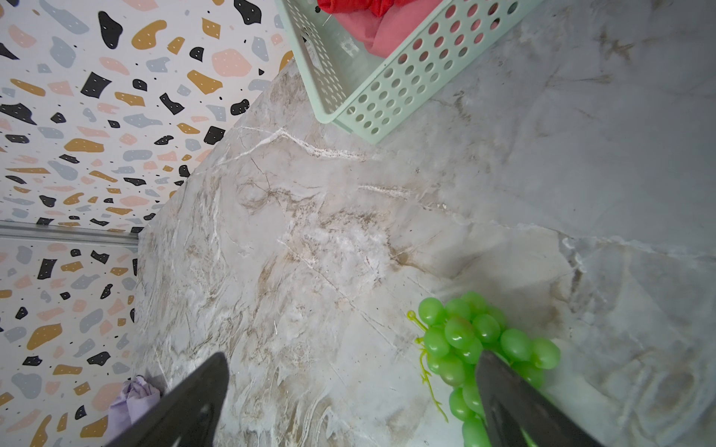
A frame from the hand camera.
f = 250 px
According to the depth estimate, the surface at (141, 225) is 31.1in from the camera.
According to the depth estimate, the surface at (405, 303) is 9.7in from the camera.
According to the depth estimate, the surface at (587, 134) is 7.3in from the camera.
